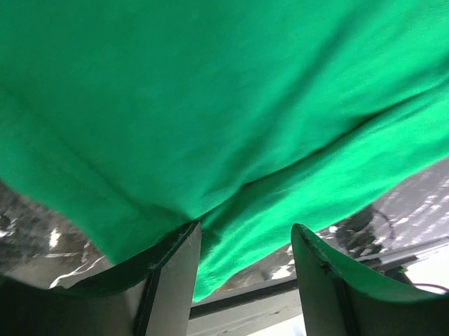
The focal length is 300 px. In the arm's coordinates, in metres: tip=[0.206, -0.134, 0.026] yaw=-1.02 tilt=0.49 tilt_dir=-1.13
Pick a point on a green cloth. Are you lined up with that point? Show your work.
Green cloth: pixel (251, 118)
Going straight down, the gripper lands at: (241, 221)
Offset right in the image ≈ 0.009 m
Offset up in the image ≈ 0.054 m
Image right, in the arm's axes = (cos(yaw), sin(yaw)) = (cos(-1.02), sin(-1.02)) = (0.523, -0.852)
Image up, in the arm's axes = (-sin(yaw), cos(yaw)) = (0.852, 0.523)
Move = offset right * image right + offset up * image up = 0.009 * (0.523, -0.852) + 0.054 * (0.852, 0.523) = (0.051, 0.021) m
Target = tip + move = (0.206, -0.134) + (0.051, 0.021) = (0.257, -0.113) m
Length of the move = sqrt(0.051^2 + 0.021^2) = 0.055 m
Lined up (within 0.02 m)? 0.055 >= 0.02, so no
